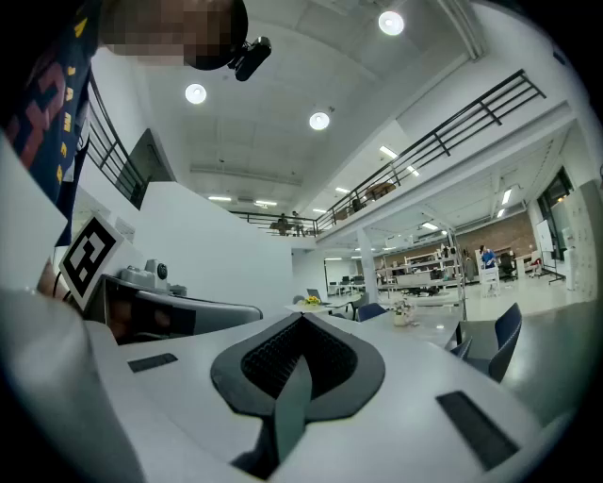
range offset the point at <295, 240> behind the point at <344, 141>: 1.48 metres
depth to the point at <251, 276>: 2.69 metres
estimated depth of the point at <185, 168>: 4.35 metres
the point at <250, 240> observed depth: 2.98 metres
3D distance between the point at <295, 240> and the point at <251, 276>: 2.99 metres
the point at <250, 240> distance from the point at <210, 266>: 1.06 metres
3D dist the point at <344, 141> to the point at <388, 351>: 5.34 metres
range to the point at <210, 266>: 2.10 metres
